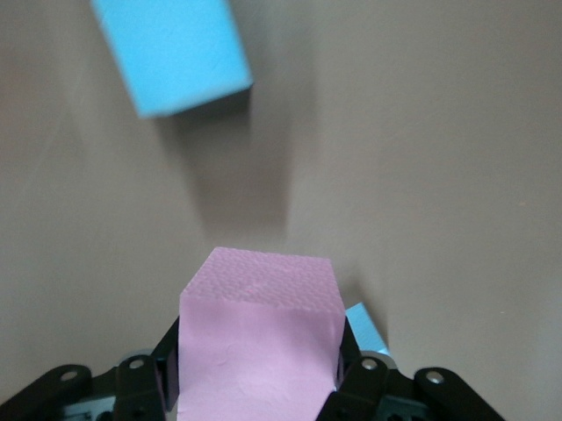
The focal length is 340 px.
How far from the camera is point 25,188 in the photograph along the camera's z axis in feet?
0.805

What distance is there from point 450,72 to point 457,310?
0.649 feet

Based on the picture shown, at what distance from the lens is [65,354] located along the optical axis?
0.943 feet

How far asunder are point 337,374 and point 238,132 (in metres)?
0.173

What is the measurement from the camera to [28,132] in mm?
234

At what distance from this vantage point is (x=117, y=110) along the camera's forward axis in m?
0.234

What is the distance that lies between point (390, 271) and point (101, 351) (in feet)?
0.833

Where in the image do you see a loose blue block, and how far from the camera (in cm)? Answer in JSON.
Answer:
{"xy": [170, 53], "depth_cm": 17.1}

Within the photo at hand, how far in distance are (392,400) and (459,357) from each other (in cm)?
26.1

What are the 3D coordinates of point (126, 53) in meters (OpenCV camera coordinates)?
(-0.080, -0.081, 0.170)

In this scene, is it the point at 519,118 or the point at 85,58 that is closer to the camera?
the point at 85,58

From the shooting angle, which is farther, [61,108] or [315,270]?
[61,108]

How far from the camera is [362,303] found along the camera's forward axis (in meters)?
0.286

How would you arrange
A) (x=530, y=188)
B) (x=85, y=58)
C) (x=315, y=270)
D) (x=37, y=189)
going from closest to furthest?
(x=315, y=270) → (x=85, y=58) → (x=37, y=189) → (x=530, y=188)

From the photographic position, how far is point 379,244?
0.899 feet

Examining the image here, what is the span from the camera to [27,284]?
0.267 meters

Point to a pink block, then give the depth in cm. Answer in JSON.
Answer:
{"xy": [258, 341], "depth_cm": 12.5}

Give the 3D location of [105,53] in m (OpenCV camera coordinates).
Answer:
(-0.118, -0.106, 0.223)

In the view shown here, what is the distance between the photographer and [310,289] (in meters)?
0.140
